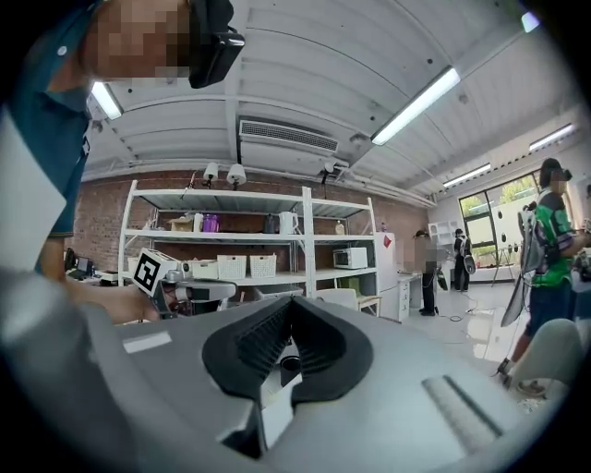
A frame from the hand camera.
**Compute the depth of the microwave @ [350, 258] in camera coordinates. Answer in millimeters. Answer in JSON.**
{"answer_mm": 1617}

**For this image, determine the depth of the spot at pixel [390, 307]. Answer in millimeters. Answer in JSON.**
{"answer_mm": 1756}

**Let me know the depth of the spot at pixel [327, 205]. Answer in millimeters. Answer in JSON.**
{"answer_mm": 1705}

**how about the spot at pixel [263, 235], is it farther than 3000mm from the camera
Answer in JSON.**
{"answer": false}

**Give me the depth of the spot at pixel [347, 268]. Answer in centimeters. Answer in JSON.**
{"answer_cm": 166.9}

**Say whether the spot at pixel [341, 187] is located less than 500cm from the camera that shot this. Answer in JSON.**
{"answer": true}

